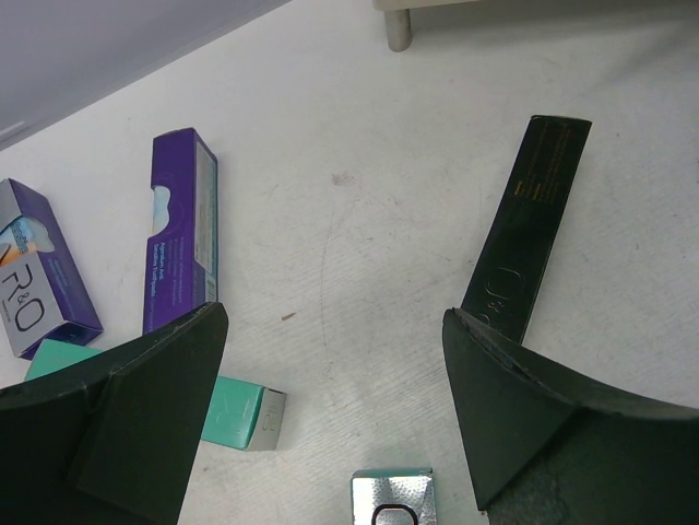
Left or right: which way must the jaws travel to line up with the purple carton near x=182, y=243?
Left.
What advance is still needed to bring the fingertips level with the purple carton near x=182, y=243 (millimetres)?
Roughly 138 millimetres.
